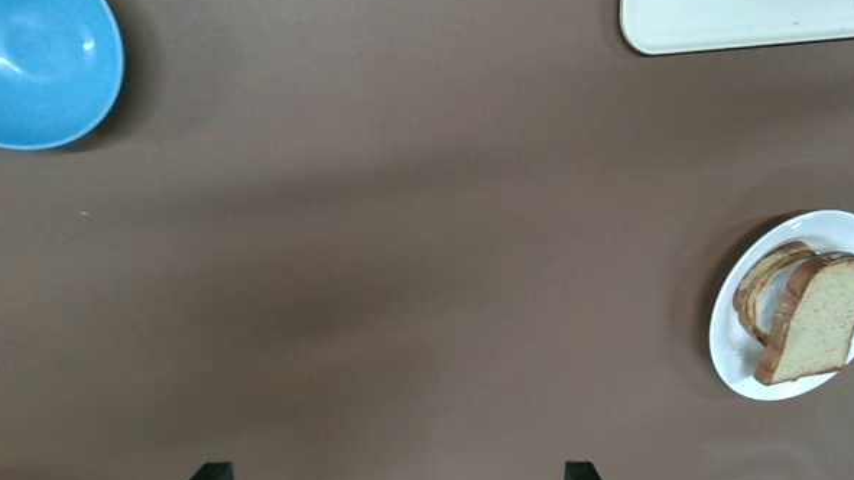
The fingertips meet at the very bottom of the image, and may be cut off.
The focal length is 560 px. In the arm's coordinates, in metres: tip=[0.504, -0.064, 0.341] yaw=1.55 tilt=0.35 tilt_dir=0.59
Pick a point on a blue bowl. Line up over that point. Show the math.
Blue bowl: at (45, 35)
Spot straight below the gripper: (340, 191)
Offset right in the picture ≈ -0.194 m
Offset up in the picture ≈ 0.127 m
Picture right, in the arm's axes = (cos(yaw), sin(yaw)) = (cos(1.55), sin(1.55)) = (0.021, 1.000)
Picture up, in the arm's axes = (-sin(yaw), cos(yaw)) = (-1.000, 0.021)
Move = offset right × picture right + offset up × picture up = -0.194 × (0.021, 1.000) + 0.127 × (-1.000, 0.021) = (-0.131, -0.191) m
Goal = tip + move = (0.504, -0.064) + (-0.131, -0.191) = (0.373, -0.255) m
Distance to move = √((-0.131)² + (-0.191)²) = 0.232 m
Lined up before moving (within 0.02 m)? 0.232 ≥ 0.02, so no
